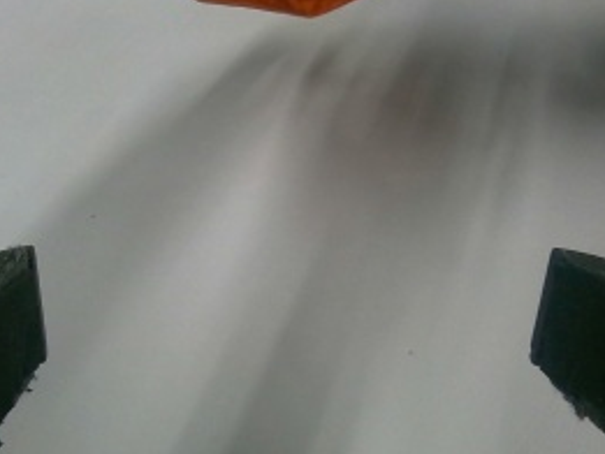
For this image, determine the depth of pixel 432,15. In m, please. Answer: ~0.289 metres.
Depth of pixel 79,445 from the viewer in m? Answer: ~0.142 metres.
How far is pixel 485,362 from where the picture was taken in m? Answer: ~0.183 metres.
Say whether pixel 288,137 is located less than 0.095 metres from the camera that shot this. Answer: No.
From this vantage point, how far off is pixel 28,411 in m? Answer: ~0.144 metres.
